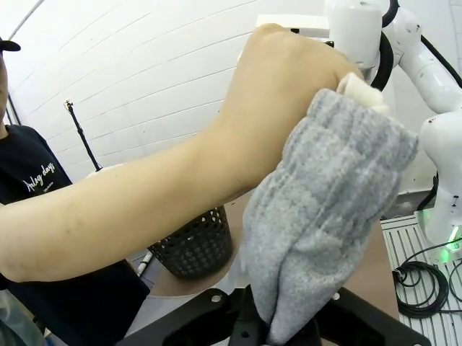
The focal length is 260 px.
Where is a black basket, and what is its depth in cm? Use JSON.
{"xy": [198, 250], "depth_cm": 56.3}
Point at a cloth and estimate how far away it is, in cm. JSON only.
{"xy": [90, 309], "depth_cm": 47.7}
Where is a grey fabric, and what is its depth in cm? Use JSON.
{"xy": [310, 215], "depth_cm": 7.0}
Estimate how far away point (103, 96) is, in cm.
206.1
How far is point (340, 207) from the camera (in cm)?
6.7
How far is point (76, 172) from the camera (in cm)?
266.2
